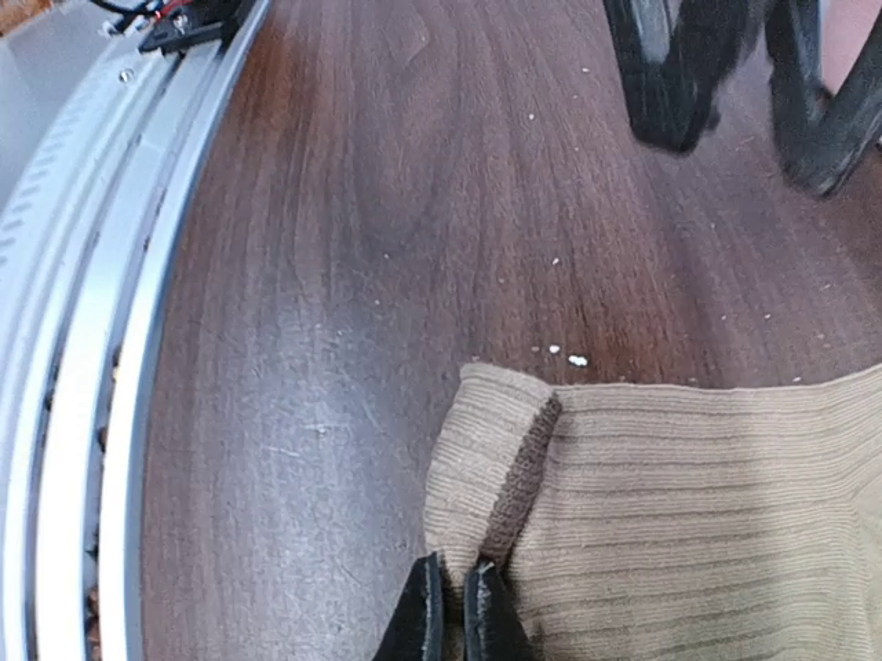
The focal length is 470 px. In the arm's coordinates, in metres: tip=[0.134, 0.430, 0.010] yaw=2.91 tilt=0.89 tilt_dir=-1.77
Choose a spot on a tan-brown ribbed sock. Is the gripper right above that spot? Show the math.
Tan-brown ribbed sock: at (703, 523)
Going straight down, the gripper lands at: (455, 577)
Offset right in the picture ≈ 0.063 m
Offset up in the picture ≈ 0.007 m
Picture right, in the arm's axes = (cos(yaw), sin(yaw)) = (cos(2.91), sin(2.91)) = (-0.973, 0.230)
Picture up, in the arm's axes = (-sin(yaw), cos(yaw)) = (-0.230, -0.973)
Move = offset right × picture right + offset up × picture up = 0.063 × (-0.973, 0.230) + 0.007 × (-0.230, -0.973) = (-0.063, 0.008) m
Goal = tip + move = (0.134, 0.430) + (-0.063, 0.008) = (0.071, 0.438) m
Length of the move = √((-0.063)² + 0.008²) = 0.064 m
Lined up (within 0.02 m)? 0.064 ≥ 0.02, so no
